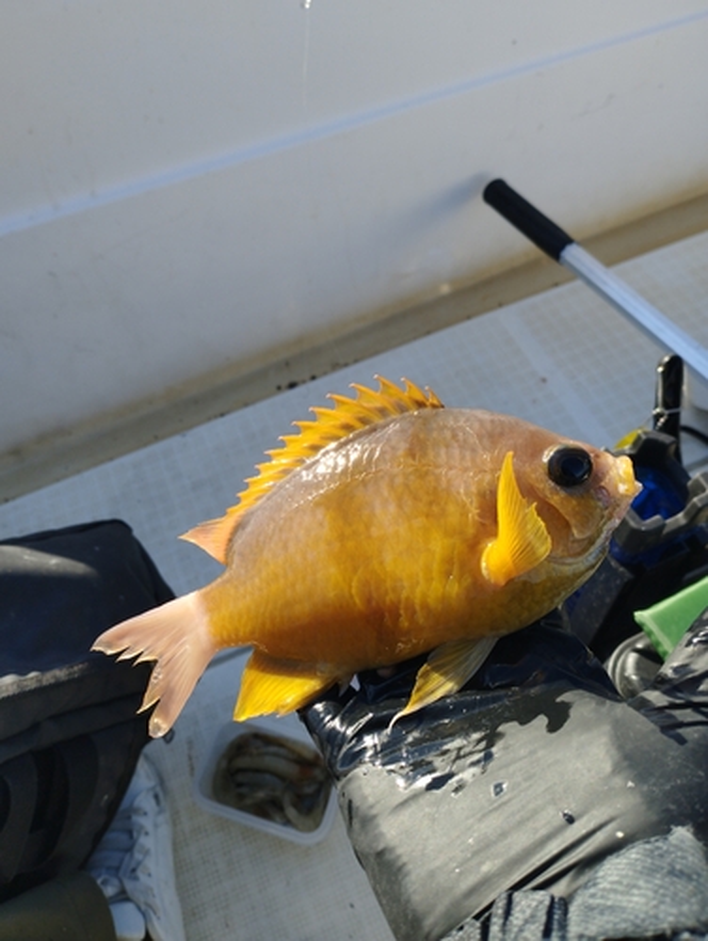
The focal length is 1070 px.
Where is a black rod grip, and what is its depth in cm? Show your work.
Position in the image: (526, 219)
Endpoints: (486, 185), (565, 247)
Apparent span = √((565 − 486)² + (247 − 185)²) = 100 px
Physical span ≈ 10.5 cm
Depth = focal length × physical span / apparent span = 1070 × 10.5 / 100 = 112.3 cm
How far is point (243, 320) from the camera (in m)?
1.178
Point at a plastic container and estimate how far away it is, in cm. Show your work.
Position in the image: (249, 817)
Endpoints: (213, 740), (319, 840)
Apparent span = √((319 − 213)² + (840 − 740)²) = 146 px
Physical span ≈ 13.0 cm
Depth = focal length × physical span / apparent span = 1070 × 13.0 / 146 = 95.3 cm
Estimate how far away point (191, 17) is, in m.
0.917
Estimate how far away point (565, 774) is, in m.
0.631
